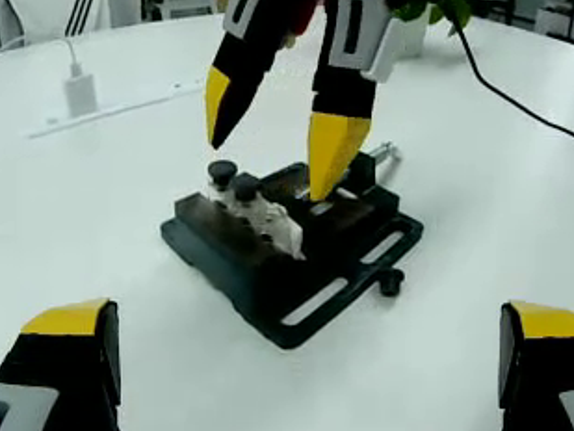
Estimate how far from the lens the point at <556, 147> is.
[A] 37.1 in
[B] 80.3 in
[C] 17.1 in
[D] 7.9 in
C
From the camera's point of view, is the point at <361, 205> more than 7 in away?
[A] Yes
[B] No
A
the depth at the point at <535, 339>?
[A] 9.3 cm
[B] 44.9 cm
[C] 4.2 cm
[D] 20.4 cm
A
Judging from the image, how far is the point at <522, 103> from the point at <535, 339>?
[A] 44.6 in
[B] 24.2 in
B
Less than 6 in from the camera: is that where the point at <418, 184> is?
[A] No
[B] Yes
A
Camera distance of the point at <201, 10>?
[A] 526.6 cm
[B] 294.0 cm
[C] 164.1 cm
B
